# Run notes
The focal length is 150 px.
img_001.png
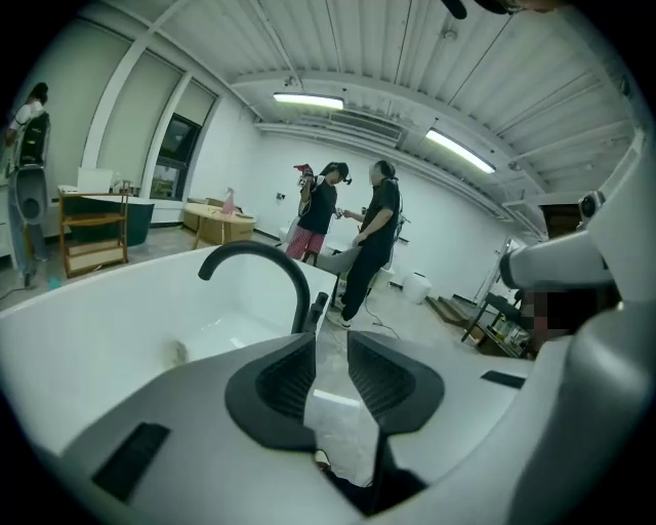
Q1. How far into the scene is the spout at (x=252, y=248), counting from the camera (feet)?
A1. about 0.8 ft

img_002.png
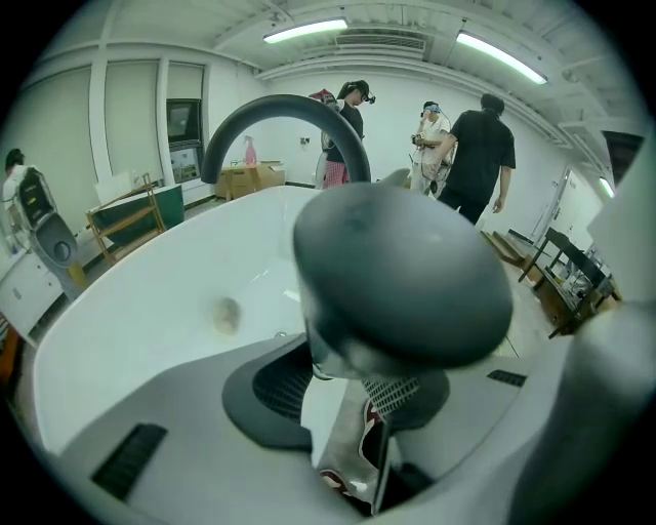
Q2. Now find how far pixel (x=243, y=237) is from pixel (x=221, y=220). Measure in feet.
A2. about 0.5 ft

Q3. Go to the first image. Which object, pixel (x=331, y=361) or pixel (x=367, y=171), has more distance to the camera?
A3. pixel (x=367, y=171)

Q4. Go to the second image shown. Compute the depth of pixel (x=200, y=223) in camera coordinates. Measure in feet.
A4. about 1.8 ft

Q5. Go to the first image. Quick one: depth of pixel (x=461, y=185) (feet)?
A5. about 7.6 ft

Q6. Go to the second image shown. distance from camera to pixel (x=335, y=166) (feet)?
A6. about 4.4 ft

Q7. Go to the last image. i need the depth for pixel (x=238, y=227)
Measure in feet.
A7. about 2.4 ft

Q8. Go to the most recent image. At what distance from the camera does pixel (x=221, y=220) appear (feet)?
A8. about 2.1 ft

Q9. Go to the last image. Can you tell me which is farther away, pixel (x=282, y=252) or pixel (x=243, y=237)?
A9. pixel (x=282, y=252)

